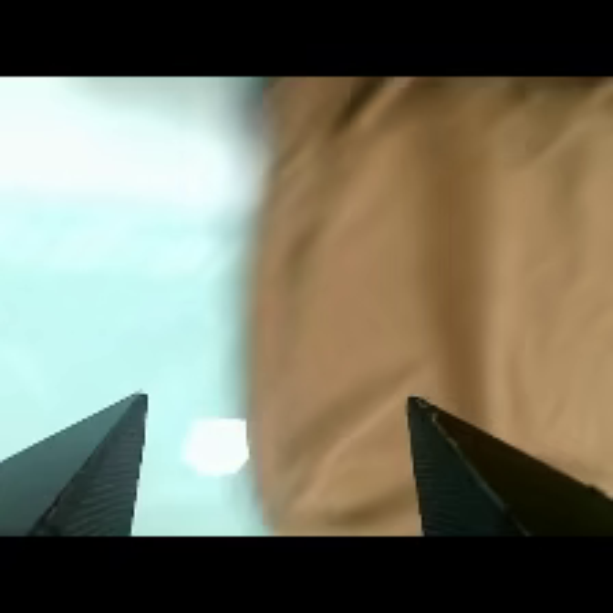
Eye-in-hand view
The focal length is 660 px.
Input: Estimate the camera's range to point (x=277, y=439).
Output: 30.3 centimeters
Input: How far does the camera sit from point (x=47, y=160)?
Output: 21.0 centimeters
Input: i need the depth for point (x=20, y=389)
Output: 23.5 centimeters
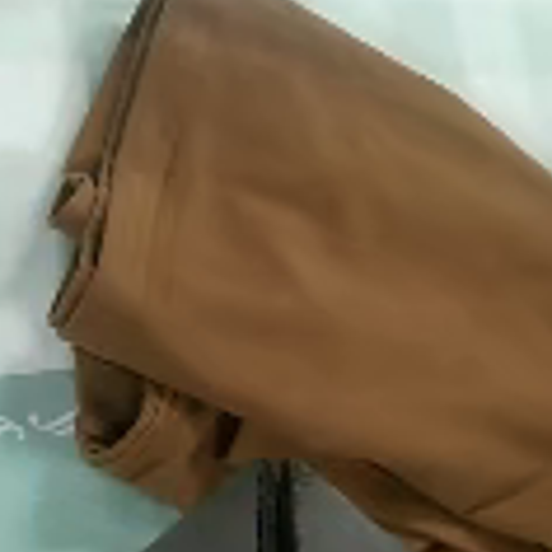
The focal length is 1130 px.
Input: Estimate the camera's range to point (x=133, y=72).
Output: 41.7 centimeters
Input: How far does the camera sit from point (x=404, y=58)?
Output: 51.4 centimeters
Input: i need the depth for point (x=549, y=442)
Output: 46.0 centimeters
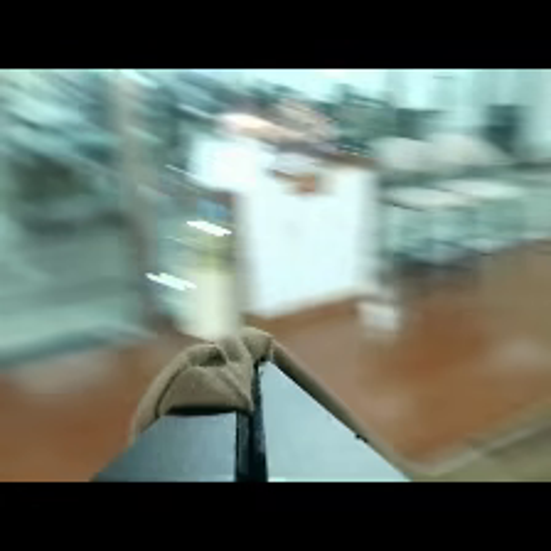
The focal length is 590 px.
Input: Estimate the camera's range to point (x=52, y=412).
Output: 127.8 centimeters
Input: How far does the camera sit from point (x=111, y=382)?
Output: 138.8 centimeters
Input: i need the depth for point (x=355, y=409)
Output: 130.5 centimeters
